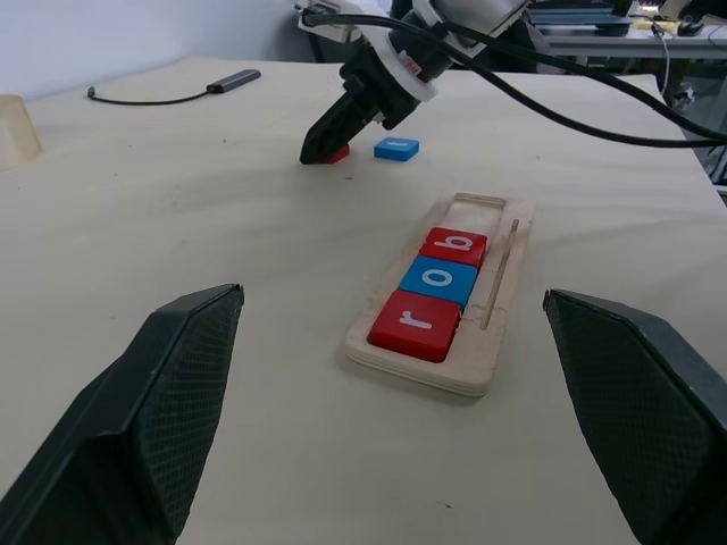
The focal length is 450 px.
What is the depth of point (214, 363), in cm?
8.3
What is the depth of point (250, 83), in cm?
70.9
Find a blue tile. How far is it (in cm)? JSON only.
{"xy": [394, 148], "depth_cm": 40.6}
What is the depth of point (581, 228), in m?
0.307
